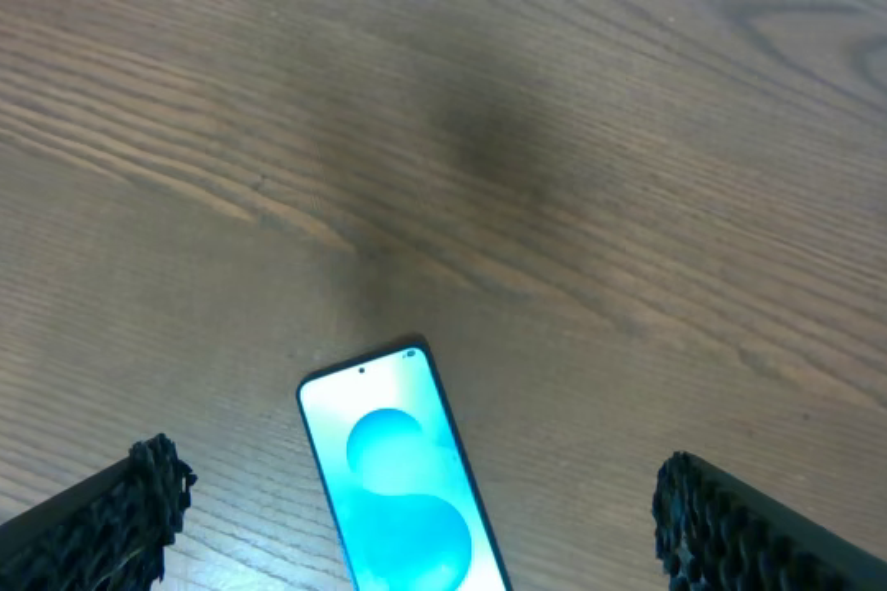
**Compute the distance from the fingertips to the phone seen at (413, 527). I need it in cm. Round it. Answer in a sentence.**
The phone seen at (413, 527) is located 20 centimeters from the end effector's fingertips.

